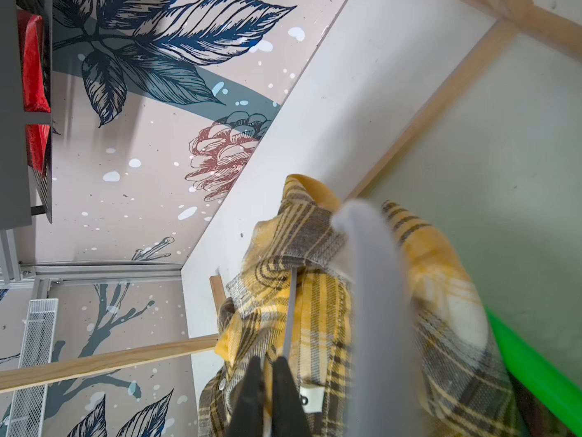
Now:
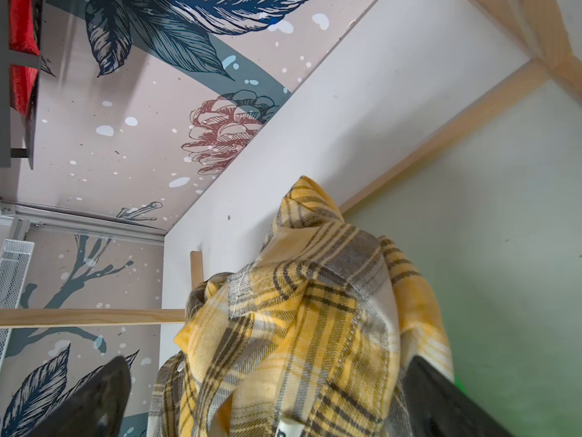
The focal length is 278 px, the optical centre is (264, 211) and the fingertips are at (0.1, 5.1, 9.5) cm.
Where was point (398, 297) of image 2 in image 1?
[409, 250]
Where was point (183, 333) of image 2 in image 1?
[222, 341]
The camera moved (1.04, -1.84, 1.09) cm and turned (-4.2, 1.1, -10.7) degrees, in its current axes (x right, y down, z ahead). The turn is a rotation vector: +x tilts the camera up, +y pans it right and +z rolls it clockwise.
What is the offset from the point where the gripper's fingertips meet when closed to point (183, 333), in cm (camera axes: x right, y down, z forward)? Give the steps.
Match in image 1: (222, 341)
Lens distortion: small
Without the rotation = (222, 341) rotated by (4.2, -1.1, 10.7) degrees = (197, 307)
Parallax in y = 307 - 333 = -26 px
Pixels from centre = 307 - 211 = 96 px
Depth = (focal length * move down - pixels from centre * move ahead) / parallax = (278 * (-1.84) - 96 * 1.09) / (-26) = (-511.52 - 104.64) / (-26) = -616.16 / (-26) = 23.7 cm
Right of the camera: about -7.0 cm
Down from the camera: about 9.7 cm
From the fingertips = (right, down, depth) - fingertips = (-7.0, 9.7, 23.7) - (0.1, 5.1, 9.5) = (-7.1, 4.6, 14.2) cm
Would the fingertips close on that exact spot? no
